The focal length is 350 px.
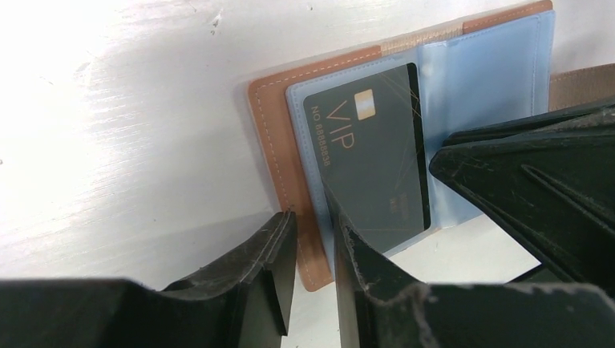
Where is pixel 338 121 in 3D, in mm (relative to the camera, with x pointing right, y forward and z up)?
(13, 143, 21)

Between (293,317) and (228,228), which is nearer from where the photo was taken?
(228,228)

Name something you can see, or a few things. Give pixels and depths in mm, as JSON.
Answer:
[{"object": "dark VIP card", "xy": [373, 161], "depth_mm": 154}, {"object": "card holder", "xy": [268, 144], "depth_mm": 139}]

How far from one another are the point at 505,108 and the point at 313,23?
0.108 m

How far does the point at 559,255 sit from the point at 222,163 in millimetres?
133

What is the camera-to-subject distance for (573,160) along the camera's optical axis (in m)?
0.117

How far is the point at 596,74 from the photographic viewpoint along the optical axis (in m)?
0.185

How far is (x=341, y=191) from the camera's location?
6.03 inches

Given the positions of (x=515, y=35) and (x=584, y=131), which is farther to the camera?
(x=515, y=35)

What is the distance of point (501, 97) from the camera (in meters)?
0.168

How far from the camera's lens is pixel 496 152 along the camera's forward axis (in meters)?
0.131

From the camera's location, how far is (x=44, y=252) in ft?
0.403

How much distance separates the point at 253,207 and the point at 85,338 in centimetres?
11.5

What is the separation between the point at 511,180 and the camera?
13.2cm

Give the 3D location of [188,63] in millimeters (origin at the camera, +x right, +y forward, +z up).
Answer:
(-41, 121, 38)

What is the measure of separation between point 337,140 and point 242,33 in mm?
54

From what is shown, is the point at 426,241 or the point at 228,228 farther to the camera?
the point at 426,241

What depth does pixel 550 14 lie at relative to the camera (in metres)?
0.167
